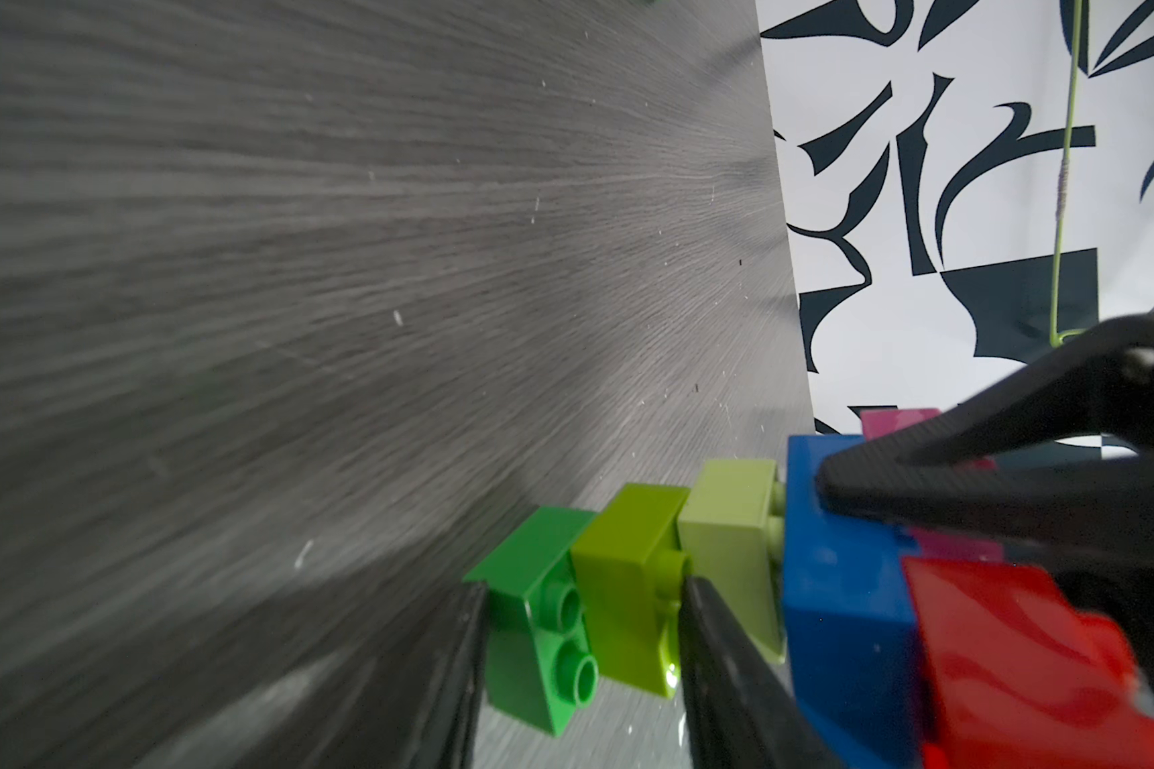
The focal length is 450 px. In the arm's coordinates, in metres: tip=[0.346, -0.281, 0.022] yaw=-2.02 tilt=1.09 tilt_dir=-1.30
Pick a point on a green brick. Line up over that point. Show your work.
Green brick: pixel (528, 635)
Where the gripper would land: (568, 609)
Offset right in the image ≈ -0.017 m
Offset up in the image ≈ 0.001 m
Image right, in the arm's axes = (cos(yaw), sin(yaw)) = (cos(-2.02), sin(-2.02)) = (-0.434, -0.901)
Image up, in the arm's axes = (-sin(yaw), cos(yaw)) = (0.901, -0.434)
Move = offset right × image right + offset up × image up = -0.017 × (-0.434, -0.901) + 0.001 × (0.901, -0.434) = (0.008, 0.015) m
Goal = tip + move = (0.346, -0.281) + (0.008, 0.015) = (0.354, -0.266) m
Length of the move = √(0.008² + 0.015²) = 0.017 m
Lined up to begin with (within 0.02 m)? 0.017 < 0.02, so yes
